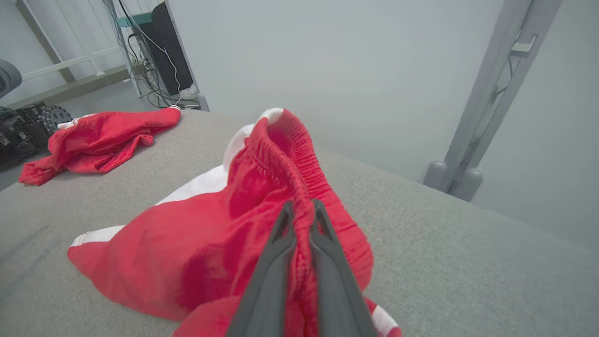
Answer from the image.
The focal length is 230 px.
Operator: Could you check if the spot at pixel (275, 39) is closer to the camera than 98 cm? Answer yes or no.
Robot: yes
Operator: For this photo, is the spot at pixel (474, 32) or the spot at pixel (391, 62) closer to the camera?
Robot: the spot at pixel (474, 32)
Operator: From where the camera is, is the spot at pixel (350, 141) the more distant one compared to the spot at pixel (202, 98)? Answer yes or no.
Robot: no
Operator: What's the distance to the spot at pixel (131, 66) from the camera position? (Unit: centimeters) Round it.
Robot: 146 cm
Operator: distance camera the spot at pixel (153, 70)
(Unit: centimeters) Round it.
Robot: 140 cm
